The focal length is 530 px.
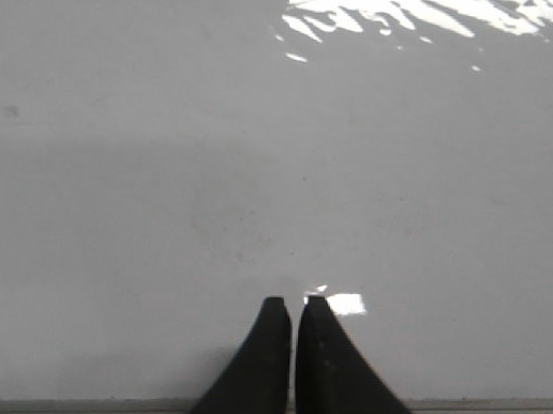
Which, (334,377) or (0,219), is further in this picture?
(0,219)

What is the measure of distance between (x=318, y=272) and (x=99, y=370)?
66 millimetres

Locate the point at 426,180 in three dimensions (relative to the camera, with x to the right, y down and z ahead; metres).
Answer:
(0.044, -0.008, 0.153)

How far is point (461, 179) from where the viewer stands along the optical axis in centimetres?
15.3

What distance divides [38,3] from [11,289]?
0.268 feet

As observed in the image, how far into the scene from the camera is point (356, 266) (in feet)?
0.498

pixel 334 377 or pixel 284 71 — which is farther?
pixel 284 71

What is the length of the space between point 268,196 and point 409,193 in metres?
0.041

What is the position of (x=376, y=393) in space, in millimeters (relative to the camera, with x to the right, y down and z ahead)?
(15, 27, 78)

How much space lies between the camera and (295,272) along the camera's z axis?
15.2 cm

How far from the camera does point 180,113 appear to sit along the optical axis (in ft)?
0.505

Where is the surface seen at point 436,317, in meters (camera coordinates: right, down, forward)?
(0.046, 0.031, 0.151)

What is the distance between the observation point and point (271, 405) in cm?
7.4

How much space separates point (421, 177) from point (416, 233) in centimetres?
1.7

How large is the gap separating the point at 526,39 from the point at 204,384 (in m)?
0.138

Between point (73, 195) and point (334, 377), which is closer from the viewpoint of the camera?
point (334, 377)

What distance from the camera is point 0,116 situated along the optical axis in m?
0.153

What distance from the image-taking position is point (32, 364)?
5.85 inches

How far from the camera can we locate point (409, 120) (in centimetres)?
15.4

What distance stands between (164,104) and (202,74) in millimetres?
14

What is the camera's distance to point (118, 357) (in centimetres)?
15.0
